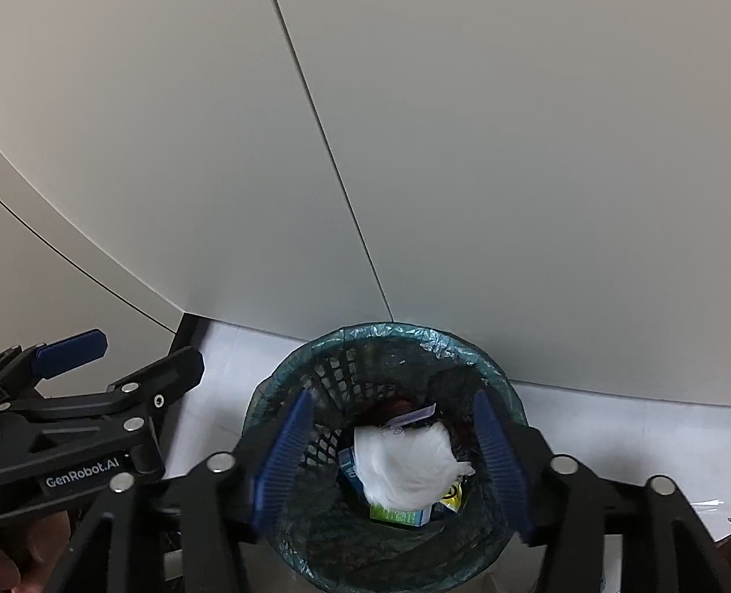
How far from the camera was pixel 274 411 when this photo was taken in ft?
1.170

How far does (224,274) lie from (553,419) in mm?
518

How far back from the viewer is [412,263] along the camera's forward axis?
0.245 m

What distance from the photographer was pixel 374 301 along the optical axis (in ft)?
1.071

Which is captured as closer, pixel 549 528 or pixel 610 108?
pixel 549 528

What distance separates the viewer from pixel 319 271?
30.2 centimetres

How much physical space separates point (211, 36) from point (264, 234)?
166 mm

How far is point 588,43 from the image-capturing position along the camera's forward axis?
75 mm

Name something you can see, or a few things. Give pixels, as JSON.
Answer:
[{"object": "crumpled white tissue", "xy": [409, 465]}]

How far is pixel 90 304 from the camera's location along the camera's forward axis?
1.381 ft

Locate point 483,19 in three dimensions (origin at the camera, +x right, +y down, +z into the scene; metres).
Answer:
(0.035, -0.090, 0.084)

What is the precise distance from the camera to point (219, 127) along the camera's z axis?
0.167 metres

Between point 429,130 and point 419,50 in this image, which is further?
point 429,130

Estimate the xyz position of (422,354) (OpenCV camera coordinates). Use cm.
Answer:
(5.7, 5.8, 35.3)

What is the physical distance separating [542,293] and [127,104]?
30.2cm

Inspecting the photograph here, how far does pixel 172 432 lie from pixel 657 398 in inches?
34.96

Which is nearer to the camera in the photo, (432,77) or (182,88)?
(432,77)

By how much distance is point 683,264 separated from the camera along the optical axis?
14.3cm
